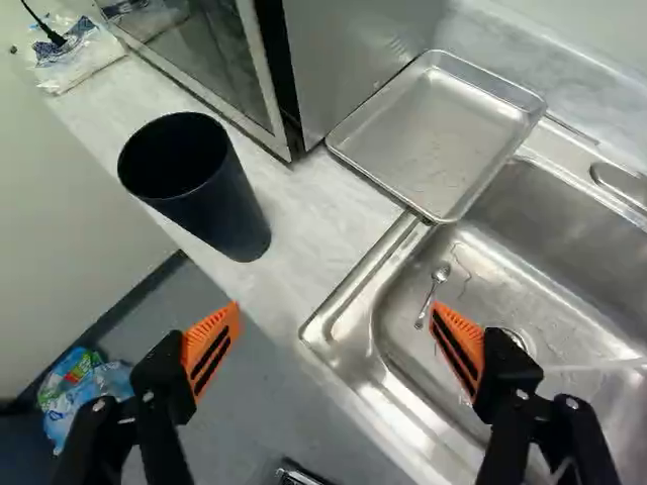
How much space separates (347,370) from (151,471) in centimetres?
23.0

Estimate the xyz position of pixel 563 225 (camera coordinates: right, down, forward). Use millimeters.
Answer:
(410, -49, 420)

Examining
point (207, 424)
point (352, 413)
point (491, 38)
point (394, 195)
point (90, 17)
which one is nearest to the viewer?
point (352, 413)

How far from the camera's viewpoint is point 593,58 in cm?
34.2

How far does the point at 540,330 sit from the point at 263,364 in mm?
981

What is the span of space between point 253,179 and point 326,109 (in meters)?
0.150

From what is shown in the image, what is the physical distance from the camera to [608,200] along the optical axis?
1.178 feet

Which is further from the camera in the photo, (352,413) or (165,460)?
(352,413)

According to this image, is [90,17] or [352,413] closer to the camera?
[352,413]

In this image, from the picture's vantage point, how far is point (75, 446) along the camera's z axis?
0.272 ft

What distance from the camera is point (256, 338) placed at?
1092mm

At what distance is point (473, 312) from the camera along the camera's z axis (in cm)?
50.8

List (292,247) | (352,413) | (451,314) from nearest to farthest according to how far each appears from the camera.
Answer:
(451,314), (352,413), (292,247)

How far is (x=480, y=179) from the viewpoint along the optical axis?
1.158ft

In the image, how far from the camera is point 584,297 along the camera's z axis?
1.536 feet

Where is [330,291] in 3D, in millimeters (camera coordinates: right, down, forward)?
(-3, 50, 315)

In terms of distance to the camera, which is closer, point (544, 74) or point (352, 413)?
point (352, 413)

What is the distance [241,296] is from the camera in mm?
318

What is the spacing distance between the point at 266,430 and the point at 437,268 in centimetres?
95.8

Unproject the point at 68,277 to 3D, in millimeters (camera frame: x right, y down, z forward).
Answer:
(-964, 88, 855)

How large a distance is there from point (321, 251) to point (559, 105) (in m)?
0.488

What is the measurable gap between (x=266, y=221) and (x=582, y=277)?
0.588 m

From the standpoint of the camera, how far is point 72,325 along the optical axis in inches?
38.87
